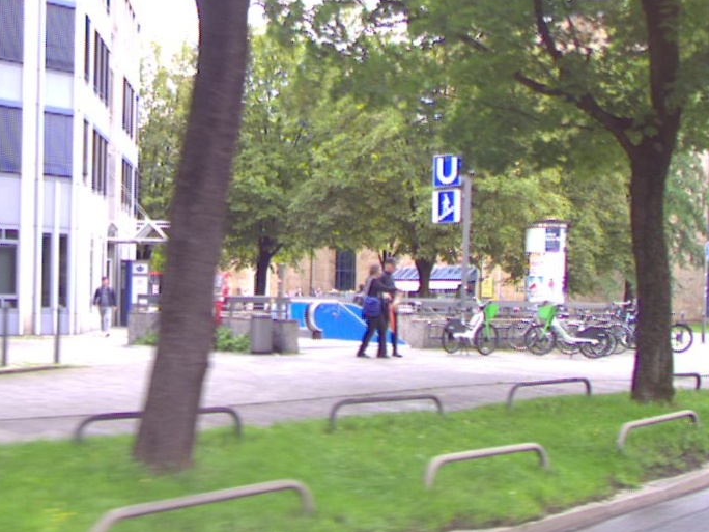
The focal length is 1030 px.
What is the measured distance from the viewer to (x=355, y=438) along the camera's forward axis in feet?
31.7

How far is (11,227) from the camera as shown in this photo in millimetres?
28494

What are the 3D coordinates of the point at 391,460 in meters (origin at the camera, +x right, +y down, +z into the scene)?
(0.27, 1.52, 8.57)

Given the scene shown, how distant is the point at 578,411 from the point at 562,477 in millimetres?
3851

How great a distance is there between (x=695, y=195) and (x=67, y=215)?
4053cm

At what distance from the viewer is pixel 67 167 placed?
97.4ft

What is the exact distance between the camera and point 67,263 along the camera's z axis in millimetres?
29921

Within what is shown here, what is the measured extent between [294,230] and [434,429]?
1558 inches

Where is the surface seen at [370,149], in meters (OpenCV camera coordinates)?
(0.48, -4.38, 42.06)

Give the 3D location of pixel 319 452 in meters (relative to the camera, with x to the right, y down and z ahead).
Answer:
(-0.31, 1.53, 8.93)

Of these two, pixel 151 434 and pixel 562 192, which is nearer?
pixel 151 434

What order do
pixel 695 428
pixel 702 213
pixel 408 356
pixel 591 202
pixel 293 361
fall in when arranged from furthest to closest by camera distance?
1. pixel 702 213
2. pixel 591 202
3. pixel 408 356
4. pixel 293 361
5. pixel 695 428

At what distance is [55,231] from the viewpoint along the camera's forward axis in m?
29.4

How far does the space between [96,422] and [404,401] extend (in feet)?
14.3

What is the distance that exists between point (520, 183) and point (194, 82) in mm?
32788

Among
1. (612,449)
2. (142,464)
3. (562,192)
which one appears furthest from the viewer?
(562,192)

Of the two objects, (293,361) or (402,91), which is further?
(293,361)

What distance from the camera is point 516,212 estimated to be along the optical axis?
40.6 m

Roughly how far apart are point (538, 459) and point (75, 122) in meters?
23.6

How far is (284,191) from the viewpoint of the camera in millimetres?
45076

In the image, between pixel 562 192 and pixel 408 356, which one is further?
pixel 562 192

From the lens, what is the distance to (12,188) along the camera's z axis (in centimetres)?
2828

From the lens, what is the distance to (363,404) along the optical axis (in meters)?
12.1
